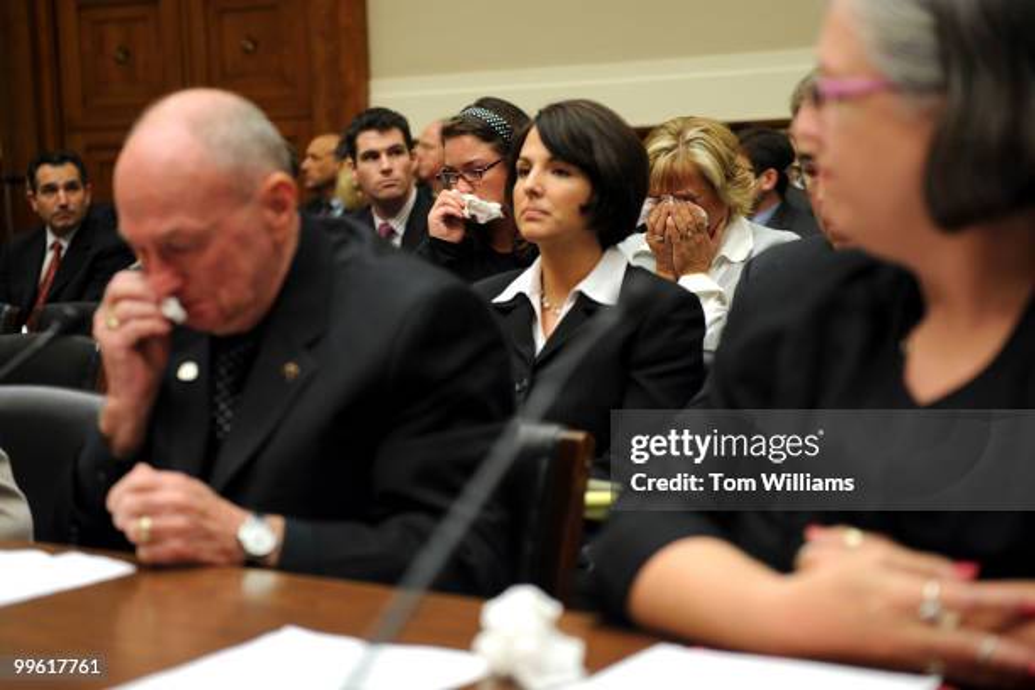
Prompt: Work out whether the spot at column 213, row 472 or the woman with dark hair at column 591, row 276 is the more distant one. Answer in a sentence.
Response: Between the spot at column 213, row 472 and the woman with dark hair at column 591, row 276, the more distant from the lens is the woman with dark hair at column 591, row 276.

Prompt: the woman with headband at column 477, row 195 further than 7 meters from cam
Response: No

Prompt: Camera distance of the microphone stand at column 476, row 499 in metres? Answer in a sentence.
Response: The microphone stand at column 476, row 499 has a depth from the camera of 1.6 meters.

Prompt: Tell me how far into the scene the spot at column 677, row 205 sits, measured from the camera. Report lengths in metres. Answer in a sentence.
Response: By my estimate, the spot at column 677, row 205 is 3.9 meters from the camera.

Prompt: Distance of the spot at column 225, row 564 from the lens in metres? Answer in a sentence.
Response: The spot at column 225, row 564 lies at roughly 2.0 meters from the camera.

